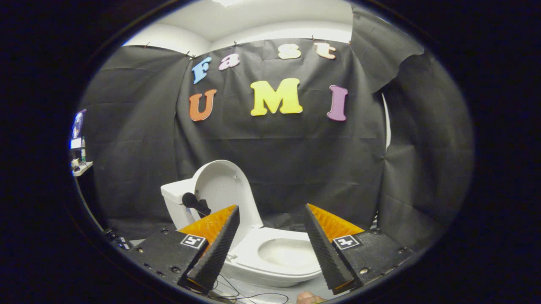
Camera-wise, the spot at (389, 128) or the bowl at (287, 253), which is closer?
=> Comparing the spot at (389, 128) and the bowl at (287, 253), the smaller distance from the camera belongs to the bowl at (287, 253).
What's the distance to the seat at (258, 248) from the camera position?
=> The depth of the seat at (258, 248) is 41.7 centimetres.
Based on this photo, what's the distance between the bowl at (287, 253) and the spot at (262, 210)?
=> The estimated distance from the spot at (262, 210) to the bowl at (287, 253) is 72.8 centimetres.
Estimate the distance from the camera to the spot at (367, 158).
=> In camera coordinates, the spot at (367, 158) has a depth of 77.2 centimetres.
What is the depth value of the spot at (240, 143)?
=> The picture puts the spot at (240, 143) at a depth of 104.6 centimetres.
